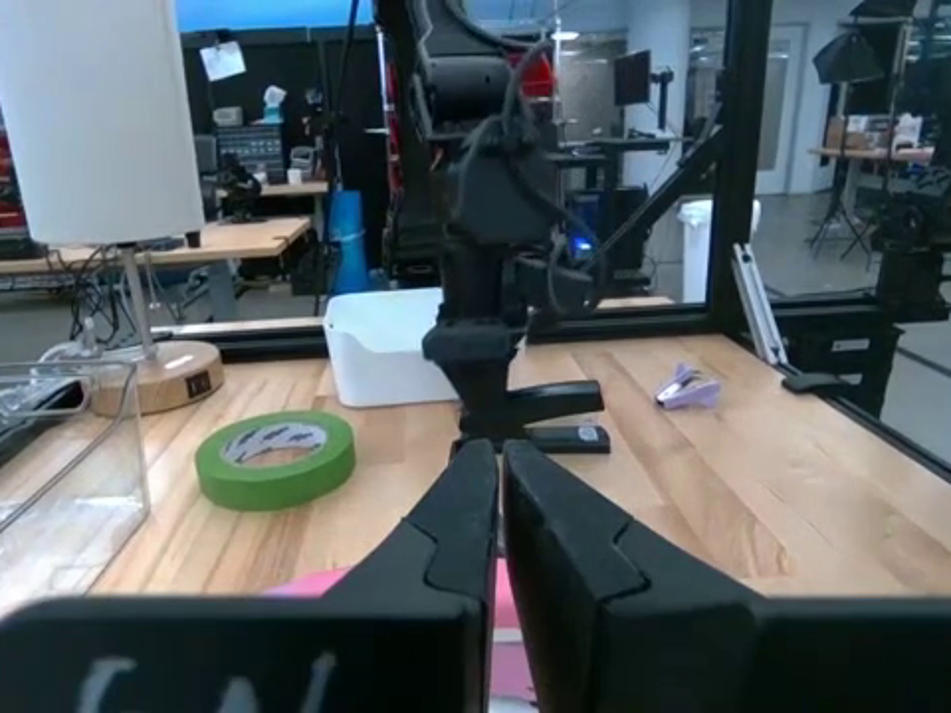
I need to know which of the lamp at <84, 52> and the white bin at <379, 323> is farther from the camera. Tell me briefly.
The white bin is further away.

What would you say the width of the green tape at <242, 486> is in centimetres? Roughly is fine. Tell me briefly.
I'd say 11 centimeters.

Give me the range from the camera to the green tape at <242, 486>. I need it in centimetres. Roughly is fine. Tell me briefly.
The depth is 45 centimeters.

